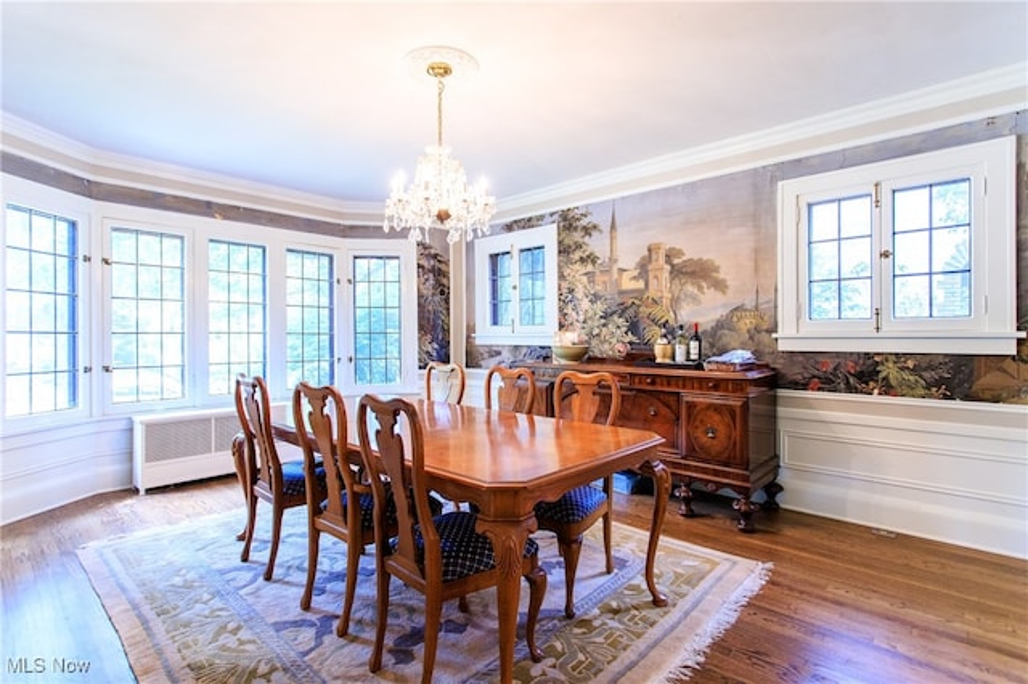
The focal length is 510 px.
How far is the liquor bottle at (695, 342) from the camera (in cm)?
389.1
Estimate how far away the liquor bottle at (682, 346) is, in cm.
390.8
